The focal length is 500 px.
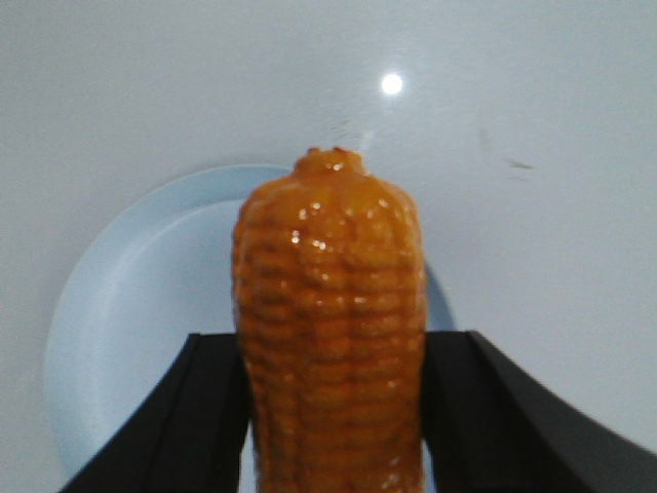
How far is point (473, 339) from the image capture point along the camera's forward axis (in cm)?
10.6

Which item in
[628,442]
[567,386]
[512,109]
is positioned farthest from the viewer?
[512,109]

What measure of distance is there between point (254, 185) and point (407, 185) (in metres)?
0.077

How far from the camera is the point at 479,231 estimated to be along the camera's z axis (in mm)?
247

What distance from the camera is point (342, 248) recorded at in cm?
9.2

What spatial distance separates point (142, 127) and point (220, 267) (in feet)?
0.284

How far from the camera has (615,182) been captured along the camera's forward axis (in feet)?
0.816

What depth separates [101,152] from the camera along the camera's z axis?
26.5cm

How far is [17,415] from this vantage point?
23.9 cm

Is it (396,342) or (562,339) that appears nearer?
(396,342)

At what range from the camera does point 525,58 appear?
264 millimetres

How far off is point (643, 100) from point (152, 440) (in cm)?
27.6

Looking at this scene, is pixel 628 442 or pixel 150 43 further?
pixel 150 43

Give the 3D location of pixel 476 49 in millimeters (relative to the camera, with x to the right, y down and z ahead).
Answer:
(79, -97, 266)

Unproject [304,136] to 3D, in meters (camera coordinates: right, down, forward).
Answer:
(-0.011, -0.051, 0.261)

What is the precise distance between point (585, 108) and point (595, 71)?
0.070ft

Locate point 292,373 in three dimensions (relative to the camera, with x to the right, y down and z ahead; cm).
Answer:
(-0.6, 2.6, 9.4)

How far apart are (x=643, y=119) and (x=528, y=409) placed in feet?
0.754

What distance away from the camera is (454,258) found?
245 mm

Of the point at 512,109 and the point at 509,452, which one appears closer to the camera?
the point at 509,452

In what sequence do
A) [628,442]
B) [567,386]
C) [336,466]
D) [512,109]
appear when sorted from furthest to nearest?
[512,109], [567,386], [336,466], [628,442]

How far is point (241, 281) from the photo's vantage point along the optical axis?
0.099 meters

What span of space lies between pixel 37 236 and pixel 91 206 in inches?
1.20
